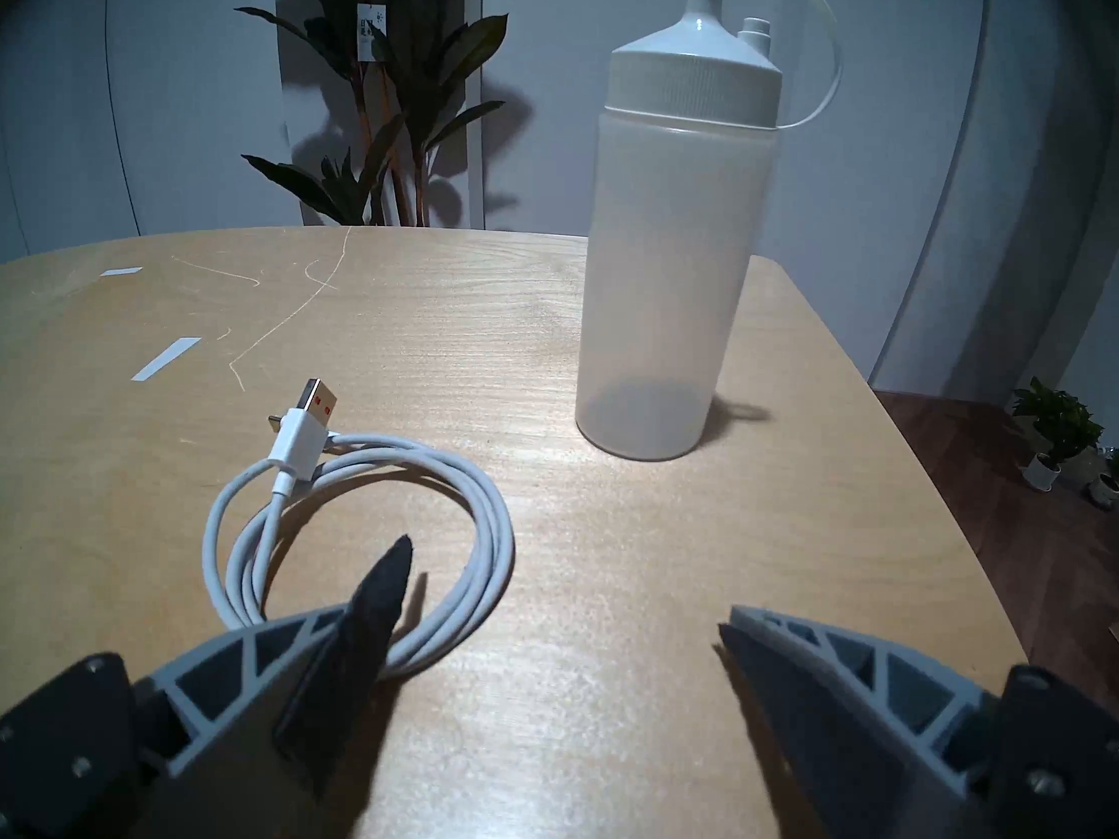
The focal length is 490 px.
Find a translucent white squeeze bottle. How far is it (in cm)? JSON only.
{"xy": [674, 250], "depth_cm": 13.0}
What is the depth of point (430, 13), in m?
0.938
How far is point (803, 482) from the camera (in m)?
0.176
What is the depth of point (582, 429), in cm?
19.0
